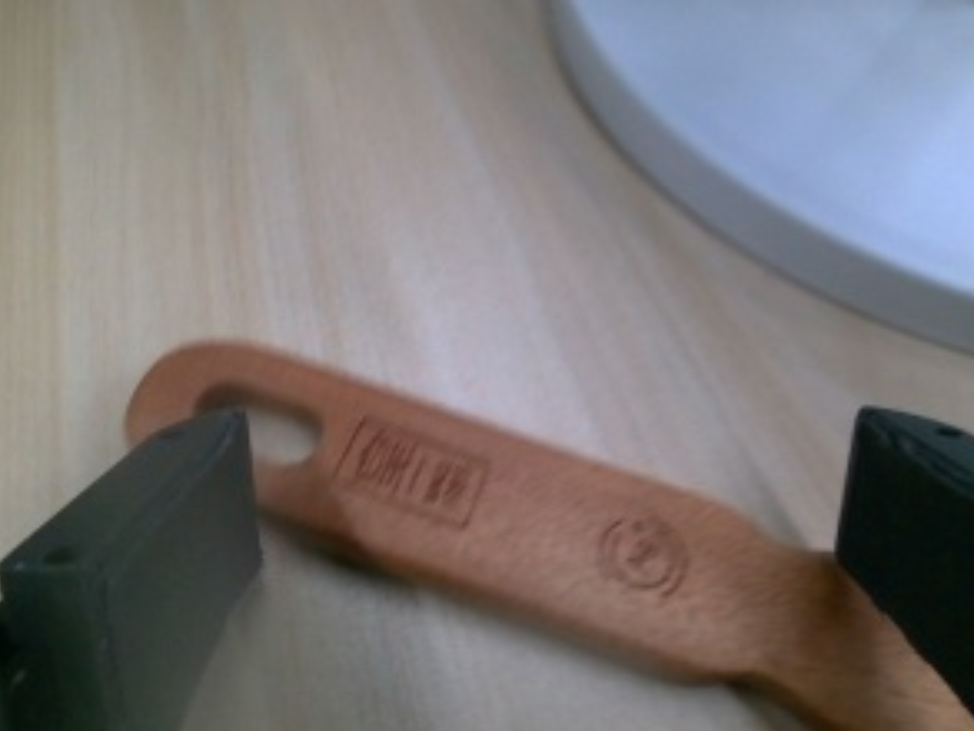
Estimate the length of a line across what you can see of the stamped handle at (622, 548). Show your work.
Physical size ≈ 2.3 cm
Opposite edges: (585, 636), (650, 484)
Size in pixels = sqrt((650 - 585)^2 + (636 - 484)^2) = 165 px
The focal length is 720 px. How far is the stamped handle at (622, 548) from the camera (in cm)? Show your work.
Distance from the camera = focal length * physical size / size in pixels = 720 * 2.3 / 165 = 10.0 cm
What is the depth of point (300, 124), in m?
0.149
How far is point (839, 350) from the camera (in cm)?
12.6
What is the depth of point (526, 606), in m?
0.096
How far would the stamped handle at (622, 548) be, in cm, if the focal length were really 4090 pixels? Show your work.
Distance from the camera = focal length * physical size / size in pixels = 4090 * 2.3 / 165 = 57.0 cm
